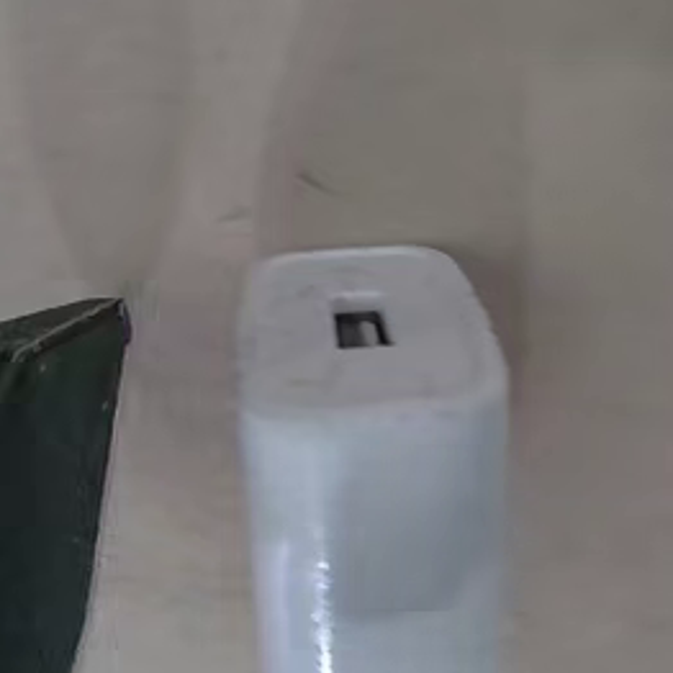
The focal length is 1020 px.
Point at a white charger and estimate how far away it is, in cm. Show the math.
Location: (371, 394)
Edges: (250, 534), (502, 534)
Apparent size = 502 - 250 = 252 px
True size ≈ 2.2 cm
Depth = focal length * true size / apparent size = 1020 * 2.2 / 252 = 8.9 cm
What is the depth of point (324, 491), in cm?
8.4
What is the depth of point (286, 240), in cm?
11.0
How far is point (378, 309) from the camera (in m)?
0.093
